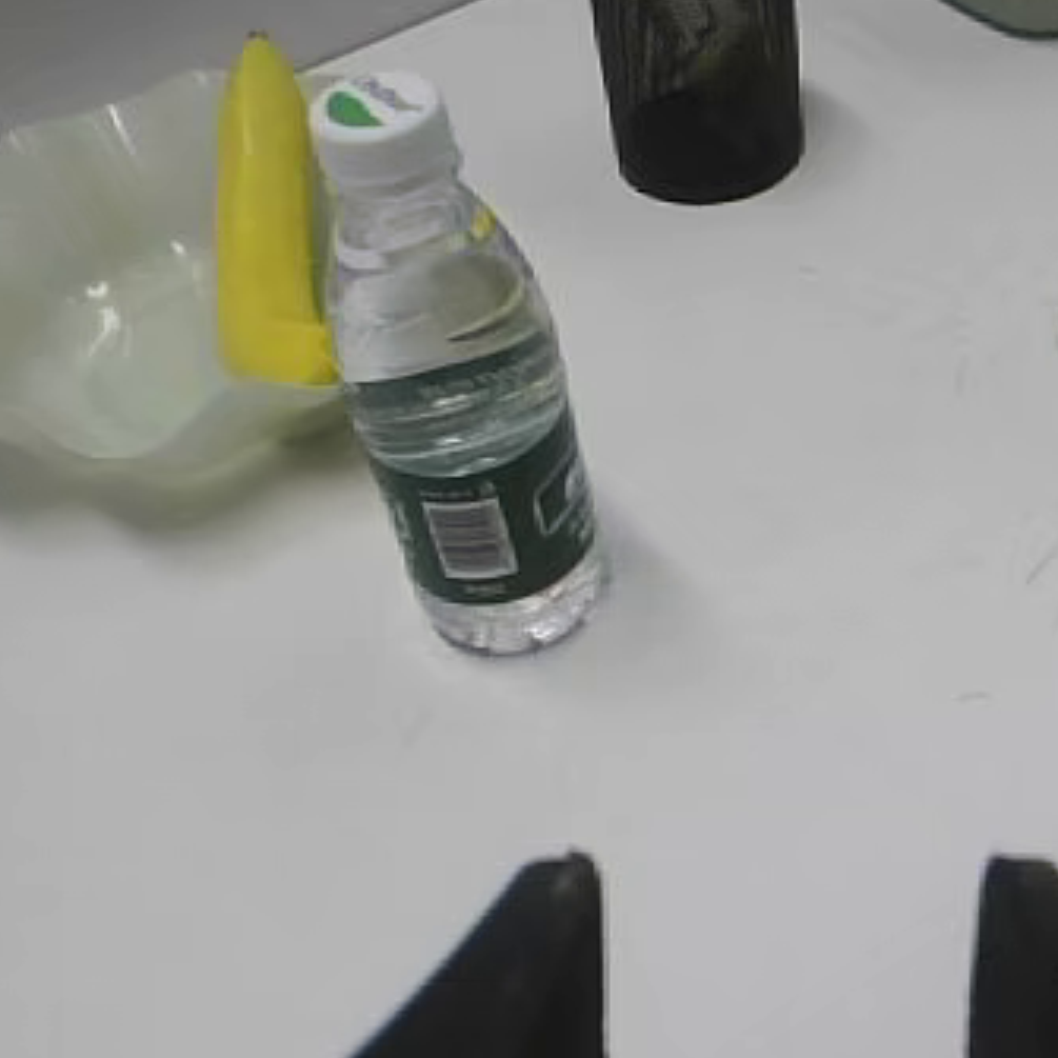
Scanning the image like a line of English text, which would you come to first, the bottle at pixel 450,364 or the banana?
The banana

If only the left half of the picture were blacked out, would the banana be mostly blacked out too?
Yes

